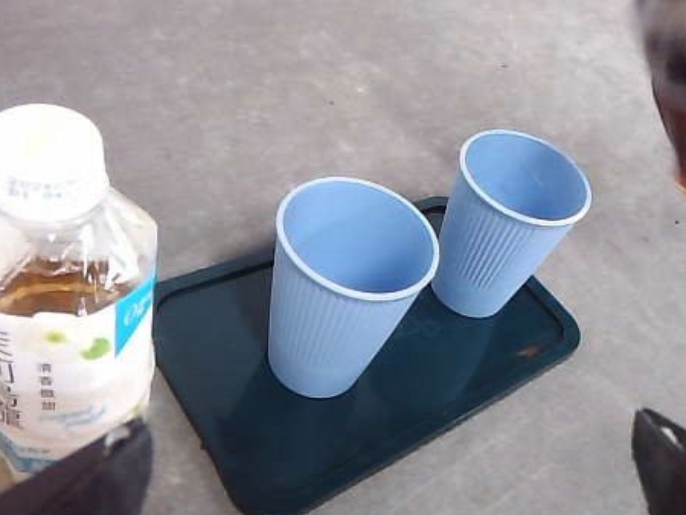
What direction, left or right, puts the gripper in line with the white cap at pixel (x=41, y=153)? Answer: left
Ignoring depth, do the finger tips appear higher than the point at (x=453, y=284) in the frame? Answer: Nope
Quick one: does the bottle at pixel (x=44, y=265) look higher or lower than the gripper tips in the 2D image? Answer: Higher
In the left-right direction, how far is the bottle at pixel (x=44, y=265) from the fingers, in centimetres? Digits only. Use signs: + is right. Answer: -10.2
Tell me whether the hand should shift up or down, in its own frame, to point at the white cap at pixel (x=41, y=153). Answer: up
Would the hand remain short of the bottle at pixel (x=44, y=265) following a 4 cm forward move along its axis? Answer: Yep
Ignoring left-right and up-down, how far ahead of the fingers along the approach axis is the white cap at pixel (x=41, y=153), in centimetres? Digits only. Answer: 7.8
